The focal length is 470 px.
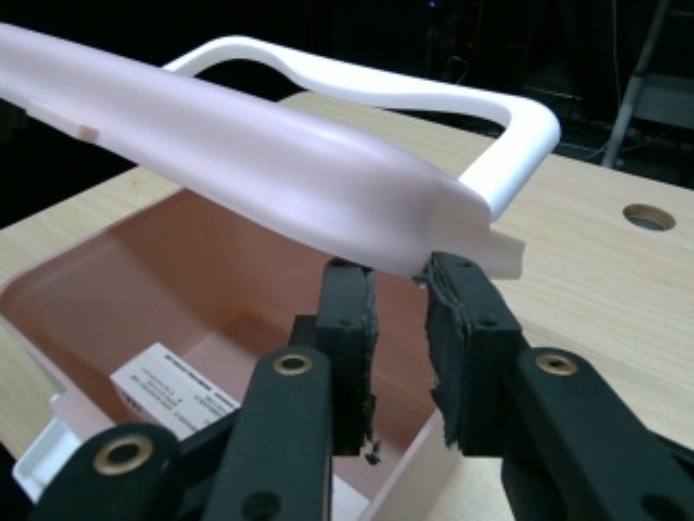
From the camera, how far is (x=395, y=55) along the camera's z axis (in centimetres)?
174.6

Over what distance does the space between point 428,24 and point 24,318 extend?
1754 mm

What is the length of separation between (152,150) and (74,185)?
1225mm

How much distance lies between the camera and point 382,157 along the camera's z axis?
0.301 ft

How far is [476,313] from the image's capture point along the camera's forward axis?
0.08 metres

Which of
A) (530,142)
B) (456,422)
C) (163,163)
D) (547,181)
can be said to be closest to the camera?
(456,422)

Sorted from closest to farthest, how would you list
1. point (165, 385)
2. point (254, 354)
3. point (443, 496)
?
point (165, 385) → point (443, 496) → point (254, 354)

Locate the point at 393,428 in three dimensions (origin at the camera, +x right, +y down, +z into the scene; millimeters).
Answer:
(30, 109, 305)

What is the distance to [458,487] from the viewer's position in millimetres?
277

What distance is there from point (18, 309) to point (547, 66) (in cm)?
232.1

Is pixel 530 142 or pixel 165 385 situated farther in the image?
pixel 165 385

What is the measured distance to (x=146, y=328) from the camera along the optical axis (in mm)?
320

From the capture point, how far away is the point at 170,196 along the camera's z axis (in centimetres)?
29.7

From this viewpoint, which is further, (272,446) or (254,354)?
(254,354)

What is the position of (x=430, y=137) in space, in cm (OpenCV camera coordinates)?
(11.3, -16.6, 63.6)

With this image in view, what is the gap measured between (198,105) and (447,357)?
0.243 ft

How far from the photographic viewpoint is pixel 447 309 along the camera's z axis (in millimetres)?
83

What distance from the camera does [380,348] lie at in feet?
1.03

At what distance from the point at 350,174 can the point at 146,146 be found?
0.06 metres

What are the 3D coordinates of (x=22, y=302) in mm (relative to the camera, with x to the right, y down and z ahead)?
(-169, 22, 248)

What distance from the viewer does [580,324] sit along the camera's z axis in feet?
1.22

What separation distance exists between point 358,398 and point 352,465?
0.773ft

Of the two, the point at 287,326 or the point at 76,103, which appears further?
the point at 287,326
